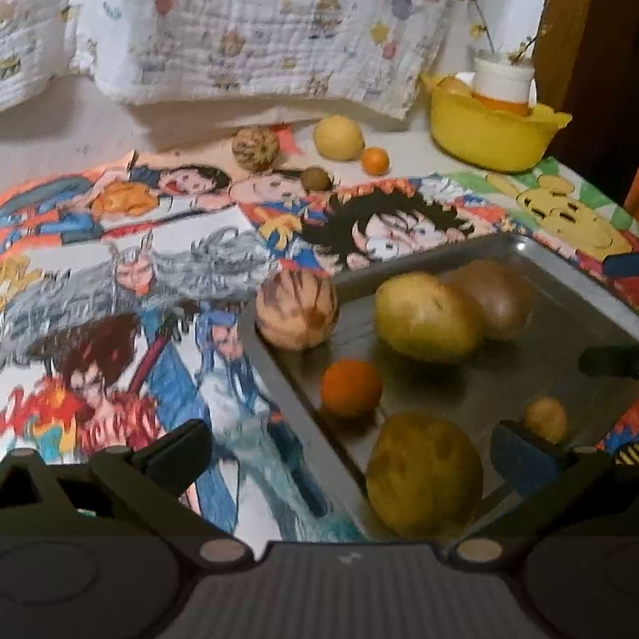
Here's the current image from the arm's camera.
3D dist the striped round fruit @ <295, 301> to the tiny brown fruit @ <545, 419> = 0.159 m
3D dist the big brownish pear @ <424, 475> to the yellow-brown pear @ <427, 315> = 0.108 m
width of the yellow-brown pear @ <427, 315> = 0.070 m
the brown kiwi @ <495, 292> z distance from camera = 0.278 m
width of the striped round fruit @ <295, 301> = 0.050 m
